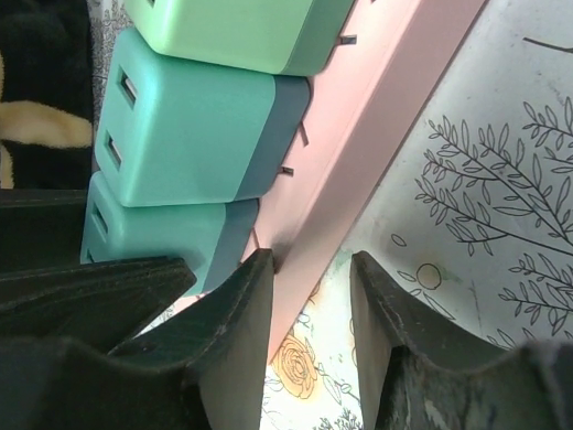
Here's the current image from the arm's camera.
What is the distance between the camera and the spot at (439, 303)? Round it. Answer: ~5 in
Does the camera see the spot at (190, 420) from a shorter distance than the spot at (492, 130)? Write 1 for yes and 0 for no. Answer: 1
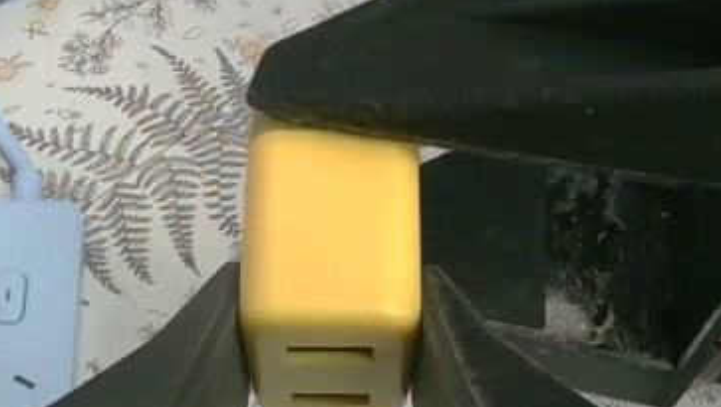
What is the distance between the camera and the spot at (642, 128)? Round it. Answer: ~5 in
Does the camera see the spot at (519, 50) from a shorter distance than the spot at (136, 122)? Write 1 for yes and 0 for no. Answer: 1
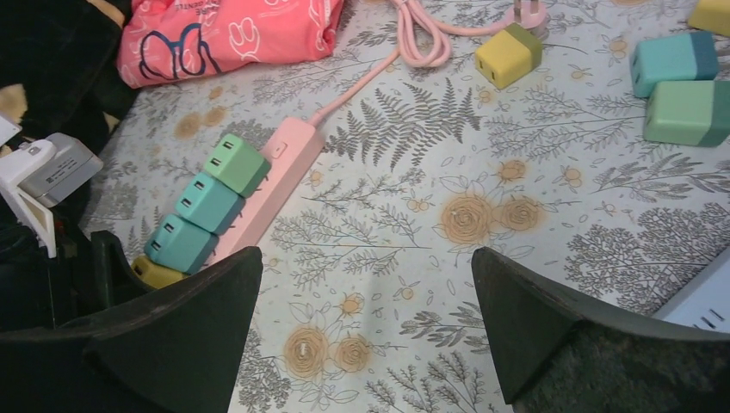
What is the distance between the camera and the spot at (619, 102)? Round it. Answer: ~12 in
Does the camera see the spot at (37, 289) from a shorter distance than the spot at (332, 97)? Write 1 for yes and 0 for no. Answer: 1
